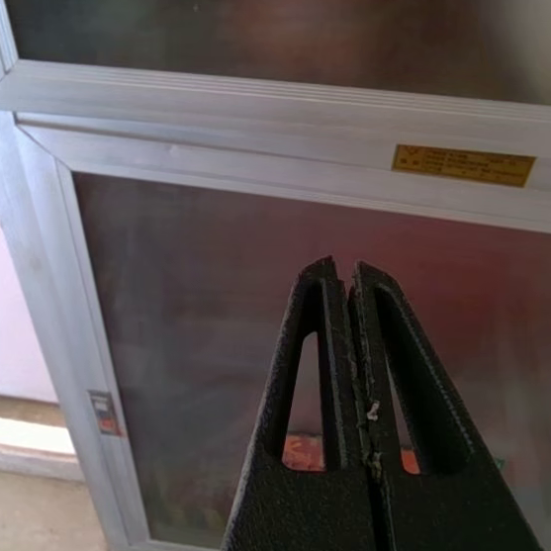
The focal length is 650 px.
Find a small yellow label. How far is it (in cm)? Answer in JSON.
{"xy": [483, 166], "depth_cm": 41.7}
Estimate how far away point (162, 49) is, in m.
0.394
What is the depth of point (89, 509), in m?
1.186
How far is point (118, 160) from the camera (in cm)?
45.4
